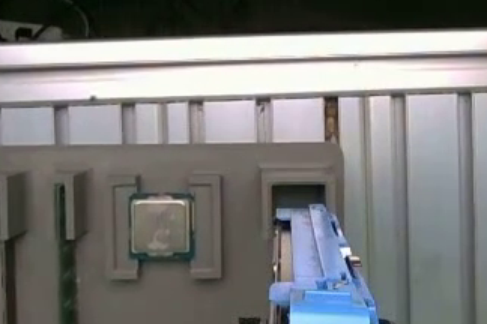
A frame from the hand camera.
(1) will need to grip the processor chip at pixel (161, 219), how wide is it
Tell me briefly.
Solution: 3.3 cm, roughly.
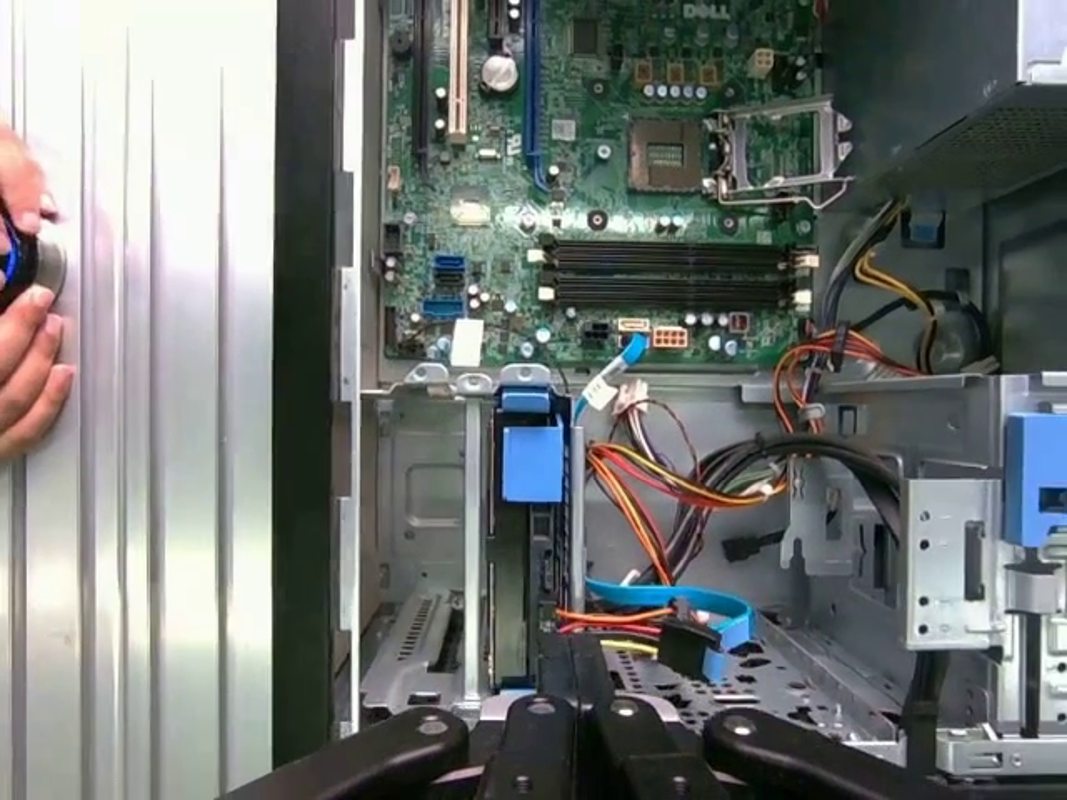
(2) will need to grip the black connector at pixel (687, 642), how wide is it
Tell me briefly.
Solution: 1.4 cm, roughly.
